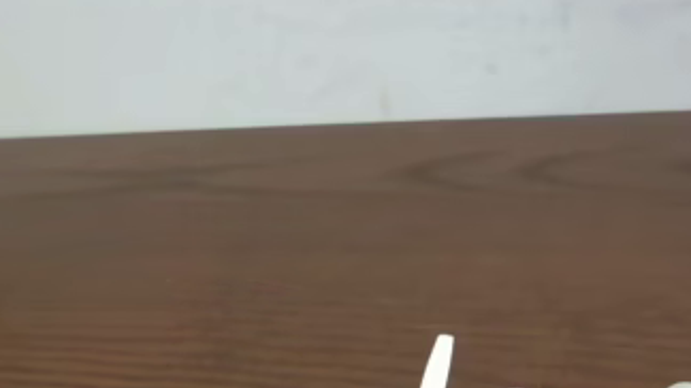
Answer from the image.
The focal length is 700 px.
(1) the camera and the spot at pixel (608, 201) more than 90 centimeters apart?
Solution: no
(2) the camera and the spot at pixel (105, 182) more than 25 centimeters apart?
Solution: yes
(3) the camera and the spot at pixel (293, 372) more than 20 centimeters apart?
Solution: yes
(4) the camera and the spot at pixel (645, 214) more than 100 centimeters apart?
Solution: no
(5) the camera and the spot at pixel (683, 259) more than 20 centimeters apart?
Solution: yes
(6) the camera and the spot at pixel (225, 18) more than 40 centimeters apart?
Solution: yes
